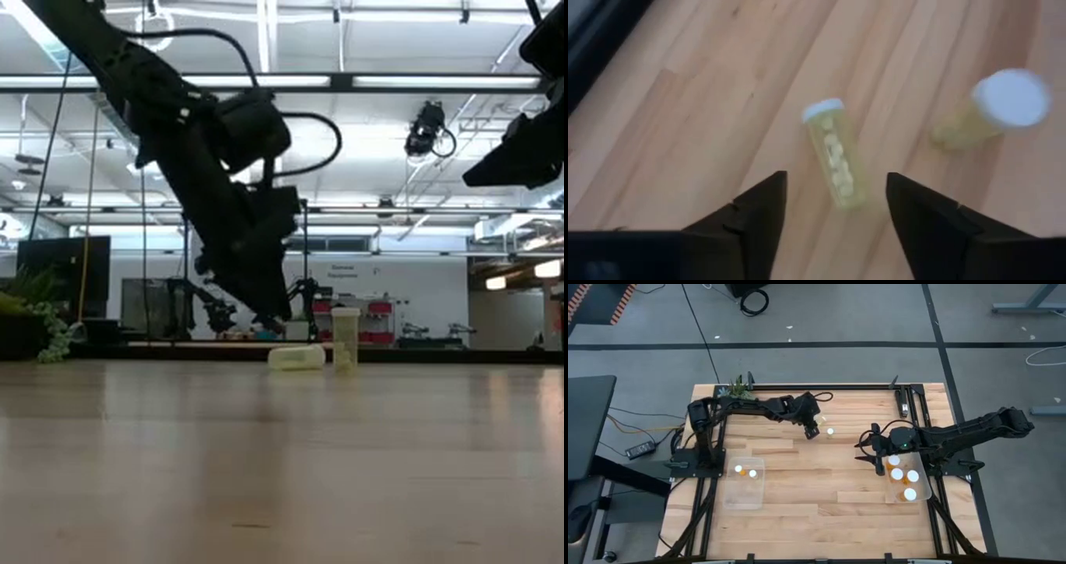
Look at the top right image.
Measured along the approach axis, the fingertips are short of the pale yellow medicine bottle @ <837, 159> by 0.05 m.
